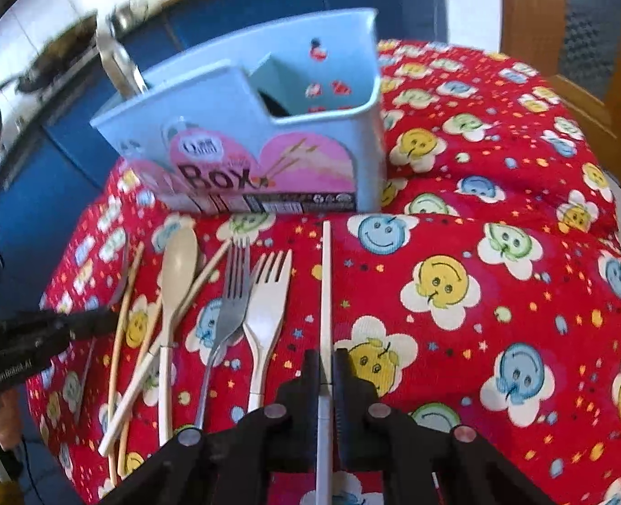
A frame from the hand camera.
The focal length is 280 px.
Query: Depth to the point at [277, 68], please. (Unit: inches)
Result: Looks like 5.8 inches.
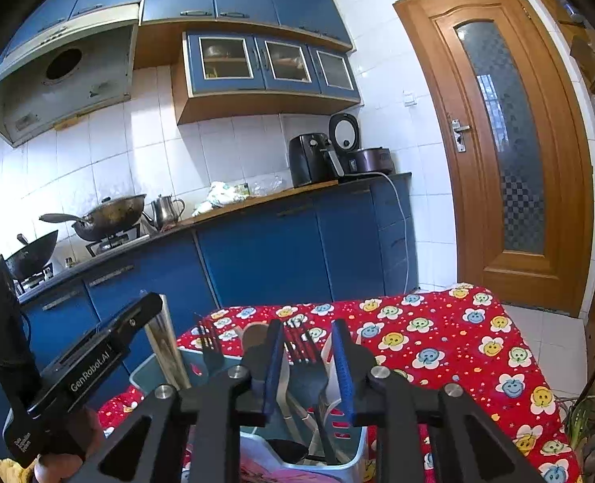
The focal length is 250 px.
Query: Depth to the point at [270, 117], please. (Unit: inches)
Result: Looks like 54.7 inches.
